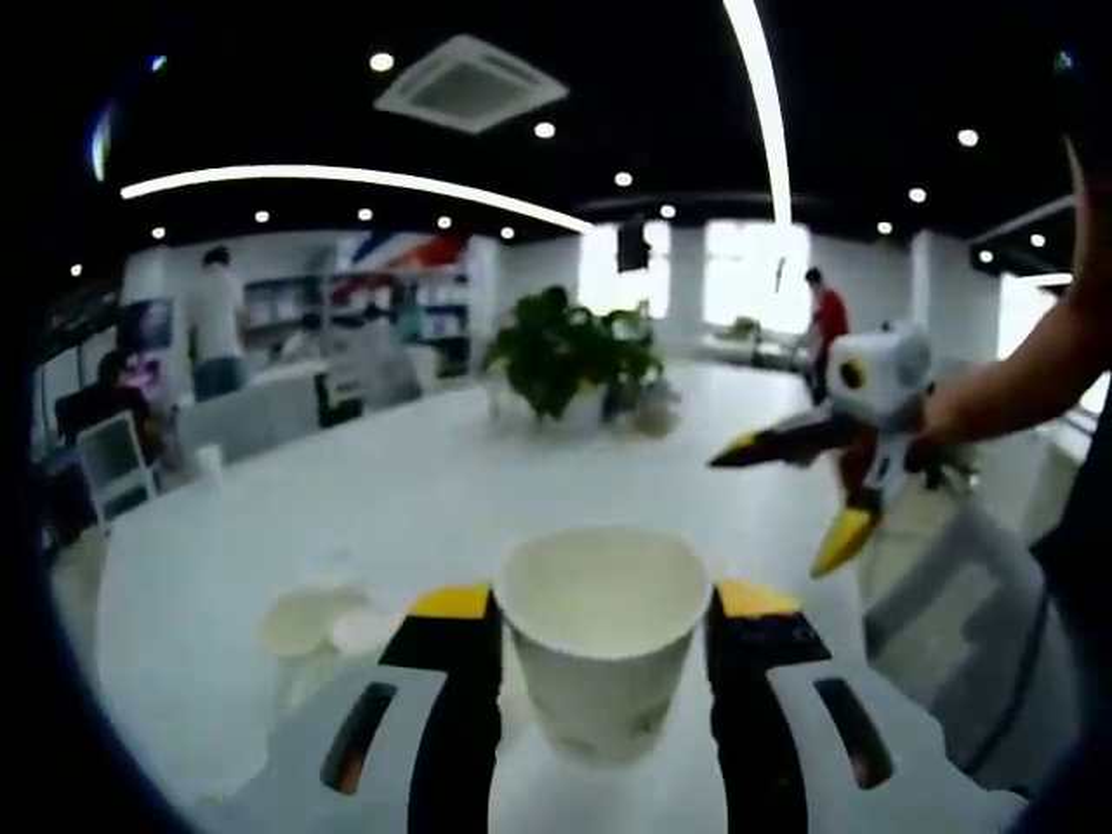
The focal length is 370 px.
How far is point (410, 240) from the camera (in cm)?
454.4
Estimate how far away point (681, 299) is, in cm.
500.0
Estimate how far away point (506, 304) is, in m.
6.405
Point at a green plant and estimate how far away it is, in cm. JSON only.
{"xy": [558, 348], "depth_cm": 68.0}
